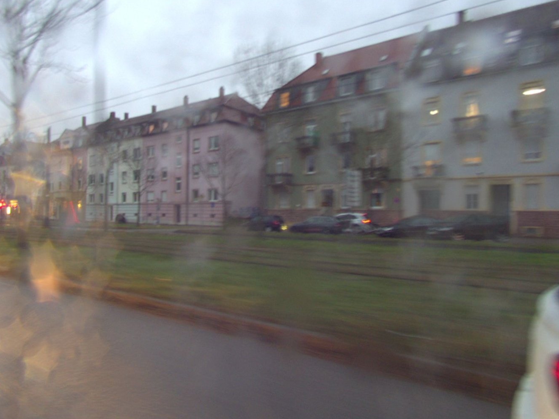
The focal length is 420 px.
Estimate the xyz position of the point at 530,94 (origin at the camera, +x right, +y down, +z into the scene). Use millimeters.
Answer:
(17891, -8089, 33036)

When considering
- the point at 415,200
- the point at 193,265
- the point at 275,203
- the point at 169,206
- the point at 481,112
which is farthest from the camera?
the point at 169,206

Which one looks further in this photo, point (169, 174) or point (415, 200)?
point (169, 174)

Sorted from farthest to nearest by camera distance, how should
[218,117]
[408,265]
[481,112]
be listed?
[218,117]
[481,112]
[408,265]

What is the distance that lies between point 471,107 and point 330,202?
14.7 metres

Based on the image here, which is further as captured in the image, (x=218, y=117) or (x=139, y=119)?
(x=139, y=119)

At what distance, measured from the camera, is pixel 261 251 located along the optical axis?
1496 centimetres

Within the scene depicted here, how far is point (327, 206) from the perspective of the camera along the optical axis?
43120 mm

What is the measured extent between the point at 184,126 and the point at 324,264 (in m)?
44.9

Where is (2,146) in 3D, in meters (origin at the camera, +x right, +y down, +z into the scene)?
(-23.18, -5.16, 32.60)

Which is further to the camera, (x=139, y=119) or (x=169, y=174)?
(x=139, y=119)

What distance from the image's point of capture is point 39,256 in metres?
10.7

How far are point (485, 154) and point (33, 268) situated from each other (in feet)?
109

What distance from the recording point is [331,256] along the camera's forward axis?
1386 cm

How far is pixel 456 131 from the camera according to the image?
3447 cm

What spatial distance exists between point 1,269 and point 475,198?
3378cm

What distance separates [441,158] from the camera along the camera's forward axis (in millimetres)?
36036

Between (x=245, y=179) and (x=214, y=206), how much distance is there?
6.81 metres

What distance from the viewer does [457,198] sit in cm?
3536

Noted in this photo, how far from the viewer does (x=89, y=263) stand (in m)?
9.74

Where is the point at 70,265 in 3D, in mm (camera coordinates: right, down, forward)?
(-4849, 1277, 9293)

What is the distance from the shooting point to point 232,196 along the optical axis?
50.4 m

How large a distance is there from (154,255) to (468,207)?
2947 cm
